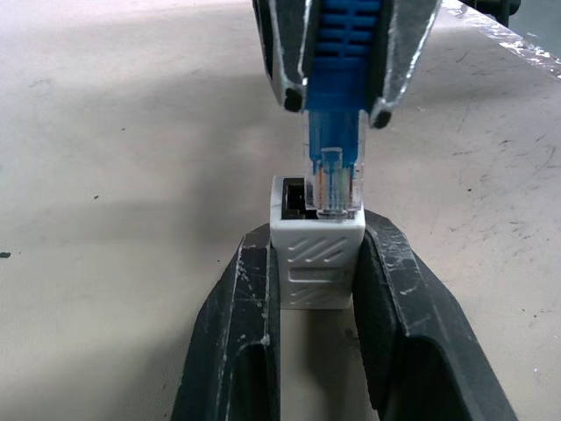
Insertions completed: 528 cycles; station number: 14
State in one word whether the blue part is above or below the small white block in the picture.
Above

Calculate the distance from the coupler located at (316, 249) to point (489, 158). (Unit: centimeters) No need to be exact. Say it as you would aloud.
nine centimetres

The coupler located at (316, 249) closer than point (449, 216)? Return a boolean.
true

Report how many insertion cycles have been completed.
528 cycles

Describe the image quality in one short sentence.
The image is somewhat grainy and soft, with muted colours.

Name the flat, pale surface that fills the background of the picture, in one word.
Table

